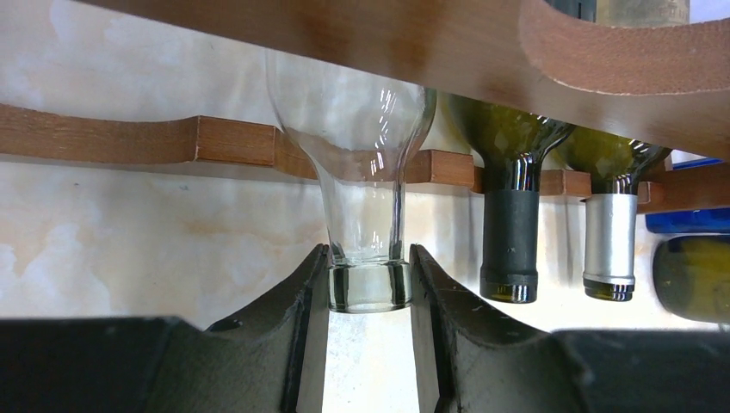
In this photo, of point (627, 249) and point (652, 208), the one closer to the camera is point (627, 249).
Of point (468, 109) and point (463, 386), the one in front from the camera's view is point (463, 386).
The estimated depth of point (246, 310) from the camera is 86 millimetres.
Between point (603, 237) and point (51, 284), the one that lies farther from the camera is point (603, 237).
